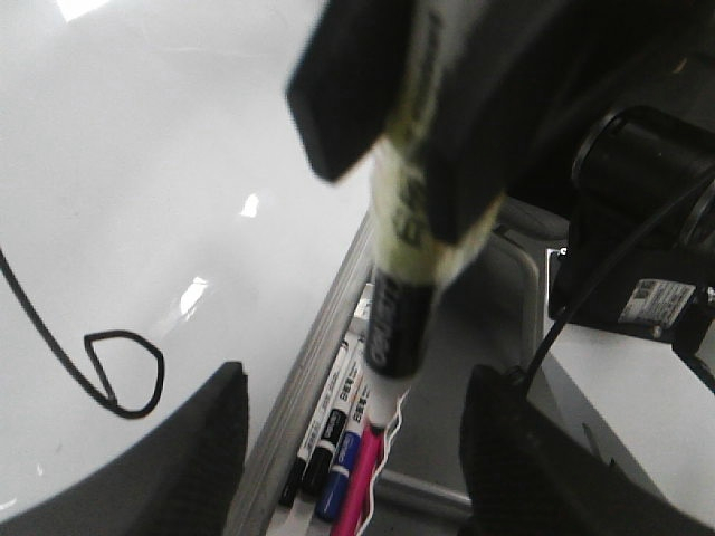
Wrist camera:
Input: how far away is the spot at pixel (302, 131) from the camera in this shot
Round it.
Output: Approx. 9 cm.
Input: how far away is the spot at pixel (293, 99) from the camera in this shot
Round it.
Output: Approx. 8 cm.
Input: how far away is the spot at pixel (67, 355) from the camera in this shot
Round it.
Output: Approx. 21 cm.
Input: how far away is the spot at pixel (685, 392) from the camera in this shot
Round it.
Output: Approx. 44 cm.
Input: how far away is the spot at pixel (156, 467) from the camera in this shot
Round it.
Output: Approx. 7 cm.
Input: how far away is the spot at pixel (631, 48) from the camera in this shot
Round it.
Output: Approx. 8 cm.
